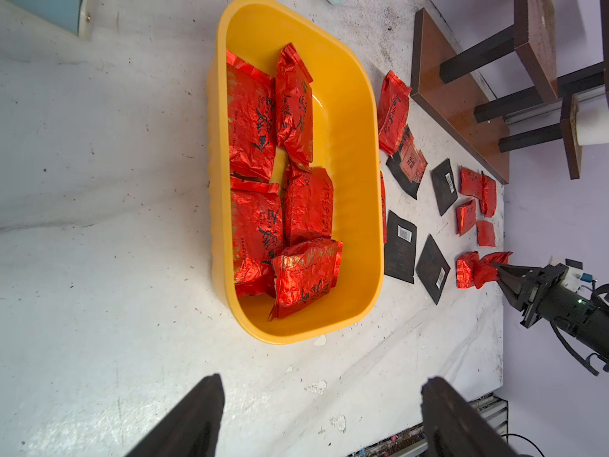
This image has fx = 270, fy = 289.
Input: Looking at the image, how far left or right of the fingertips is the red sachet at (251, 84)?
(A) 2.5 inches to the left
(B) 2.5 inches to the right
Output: (A) 2.5 inches to the left
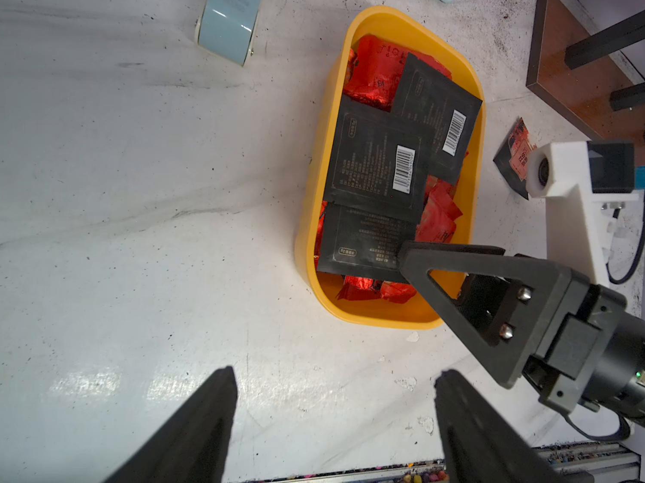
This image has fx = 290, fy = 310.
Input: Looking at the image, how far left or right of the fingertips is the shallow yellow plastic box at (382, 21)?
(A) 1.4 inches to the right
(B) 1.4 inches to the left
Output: (A) 1.4 inches to the right
